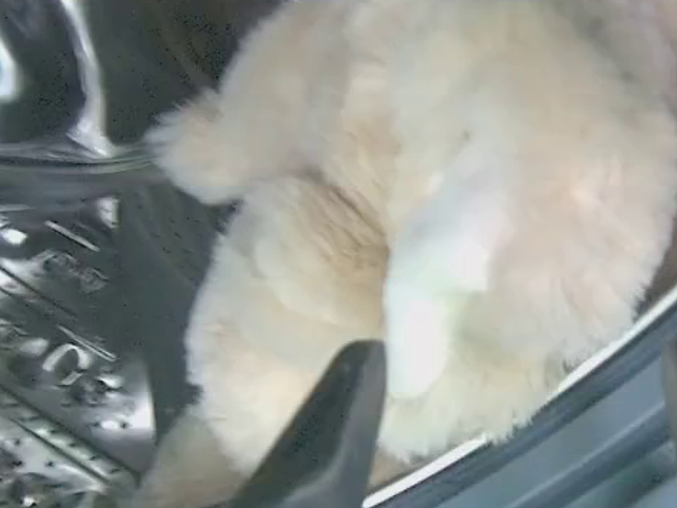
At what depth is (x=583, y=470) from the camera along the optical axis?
156mm

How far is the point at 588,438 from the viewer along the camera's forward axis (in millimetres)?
158

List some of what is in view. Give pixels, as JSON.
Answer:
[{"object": "plush toy", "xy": [432, 176]}]

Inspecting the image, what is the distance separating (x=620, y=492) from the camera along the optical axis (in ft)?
0.48

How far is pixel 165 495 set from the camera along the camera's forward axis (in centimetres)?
20.1
